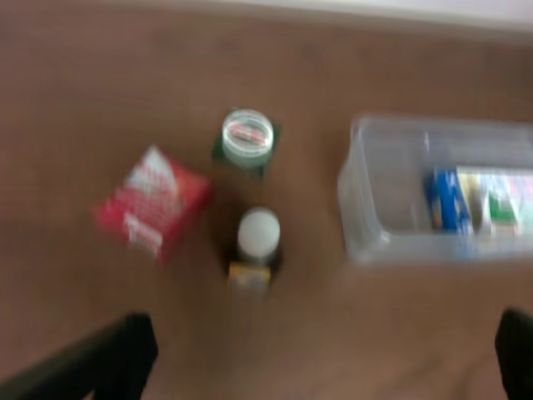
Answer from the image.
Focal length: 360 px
the white cap seen at 259,231 width, estimated (cm): 3.0
the red box vs the white cap seen at 259,231 farther: red box
Euclidean distance the white cap seen at 259,231 to the red box seen at 152,209 (cm): 12.7
